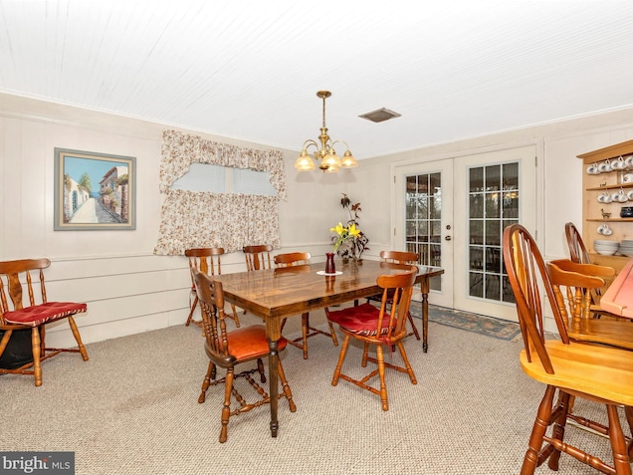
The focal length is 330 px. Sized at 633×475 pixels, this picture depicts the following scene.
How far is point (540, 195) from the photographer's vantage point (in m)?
3.78

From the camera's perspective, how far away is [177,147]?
3.87 m

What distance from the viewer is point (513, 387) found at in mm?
2446

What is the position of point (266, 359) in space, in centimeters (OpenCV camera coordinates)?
(-45, 110, 296)

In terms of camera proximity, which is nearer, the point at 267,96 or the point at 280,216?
the point at 267,96

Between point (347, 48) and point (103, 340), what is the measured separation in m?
3.59

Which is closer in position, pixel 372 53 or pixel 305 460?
pixel 305 460

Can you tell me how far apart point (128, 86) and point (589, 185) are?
4460mm

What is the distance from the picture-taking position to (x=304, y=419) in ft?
6.82

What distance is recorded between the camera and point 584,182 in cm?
339

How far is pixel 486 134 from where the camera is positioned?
4169mm

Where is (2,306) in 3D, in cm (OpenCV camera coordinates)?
(-257, 56, 270)

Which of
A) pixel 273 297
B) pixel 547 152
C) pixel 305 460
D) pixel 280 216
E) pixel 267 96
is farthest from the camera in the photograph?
pixel 280 216

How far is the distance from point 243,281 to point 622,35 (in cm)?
296

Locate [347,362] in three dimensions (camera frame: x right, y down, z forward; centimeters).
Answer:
(28, 110, 291)

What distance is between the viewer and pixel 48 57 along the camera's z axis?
2.31m

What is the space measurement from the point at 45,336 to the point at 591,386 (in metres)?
4.04

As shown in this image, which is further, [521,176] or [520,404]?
[521,176]

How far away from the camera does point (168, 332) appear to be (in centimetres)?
371

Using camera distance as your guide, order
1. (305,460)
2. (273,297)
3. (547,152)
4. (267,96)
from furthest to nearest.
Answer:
(547,152) → (267,96) → (273,297) → (305,460)

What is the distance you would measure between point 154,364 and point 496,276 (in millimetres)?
3973

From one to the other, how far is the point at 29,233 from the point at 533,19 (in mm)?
4256

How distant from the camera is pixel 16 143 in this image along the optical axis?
2.98m
